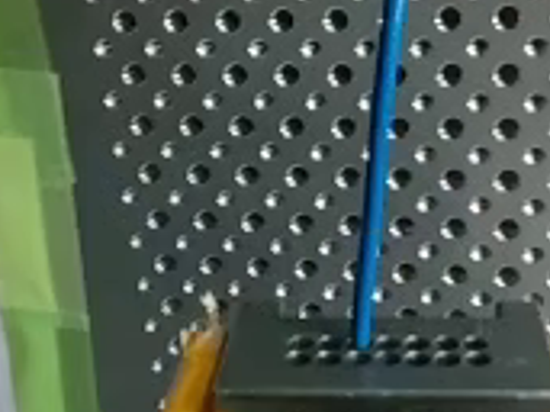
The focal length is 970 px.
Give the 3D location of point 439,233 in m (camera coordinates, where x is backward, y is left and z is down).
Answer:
(-0.368, -0.063, 0.010)

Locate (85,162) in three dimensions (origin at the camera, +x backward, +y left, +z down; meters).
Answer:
(-0.397, 0.075, -0.017)

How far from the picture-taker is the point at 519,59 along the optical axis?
33.3cm

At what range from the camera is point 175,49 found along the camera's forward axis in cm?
36.7

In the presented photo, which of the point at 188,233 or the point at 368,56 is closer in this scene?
the point at 368,56

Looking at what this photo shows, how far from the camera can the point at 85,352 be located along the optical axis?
17.21 inches

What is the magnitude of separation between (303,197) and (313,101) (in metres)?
0.039

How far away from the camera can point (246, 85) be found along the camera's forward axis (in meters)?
0.365

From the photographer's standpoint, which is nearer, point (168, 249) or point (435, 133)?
point (435, 133)

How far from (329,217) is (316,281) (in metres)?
0.030

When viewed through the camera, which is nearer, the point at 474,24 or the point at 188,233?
the point at 474,24

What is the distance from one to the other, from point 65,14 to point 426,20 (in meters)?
0.135

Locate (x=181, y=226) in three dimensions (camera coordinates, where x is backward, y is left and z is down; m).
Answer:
(-0.397, 0.037, 0.009)

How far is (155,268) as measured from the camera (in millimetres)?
409

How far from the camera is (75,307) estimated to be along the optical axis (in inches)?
16.85

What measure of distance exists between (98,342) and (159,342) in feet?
0.094

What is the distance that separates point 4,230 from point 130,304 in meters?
0.060

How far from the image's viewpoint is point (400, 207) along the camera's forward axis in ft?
1.210

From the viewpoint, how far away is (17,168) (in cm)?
40.7

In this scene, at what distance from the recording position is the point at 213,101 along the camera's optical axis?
375 millimetres

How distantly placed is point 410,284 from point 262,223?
0.064 metres
